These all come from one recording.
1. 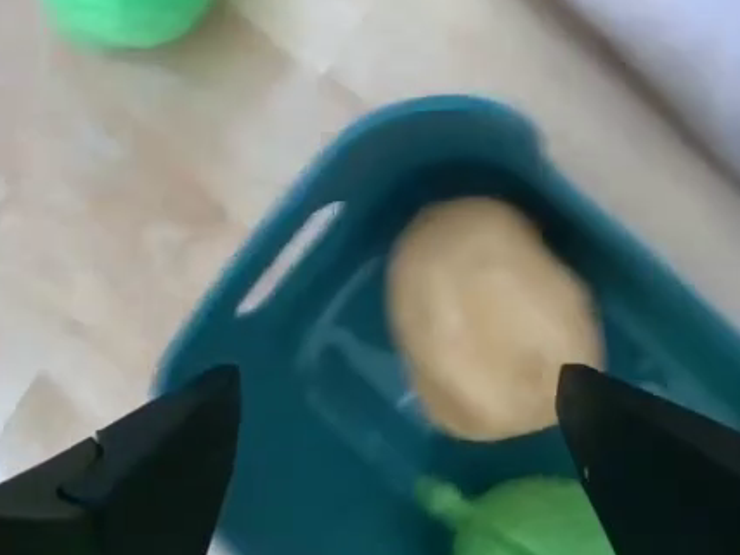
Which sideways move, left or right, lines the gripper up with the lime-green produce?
Left
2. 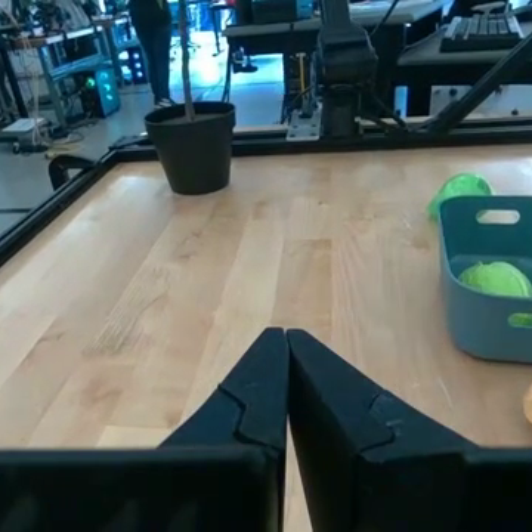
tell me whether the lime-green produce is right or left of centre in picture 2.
Right
